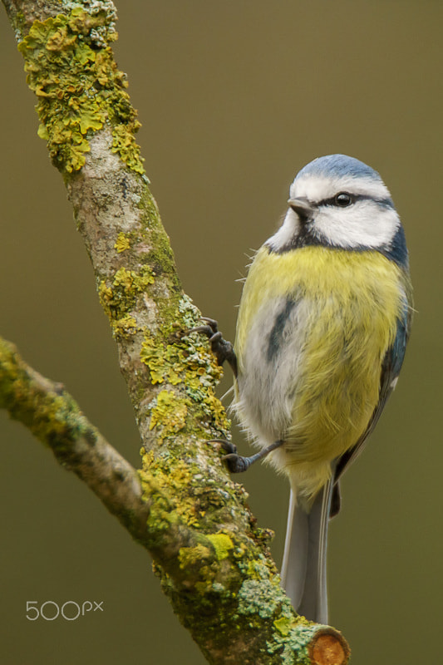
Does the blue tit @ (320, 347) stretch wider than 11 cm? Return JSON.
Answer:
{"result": false}
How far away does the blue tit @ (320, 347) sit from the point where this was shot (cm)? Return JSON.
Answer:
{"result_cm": 24.2}
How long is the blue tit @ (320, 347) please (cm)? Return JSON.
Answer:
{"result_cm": 10.8}
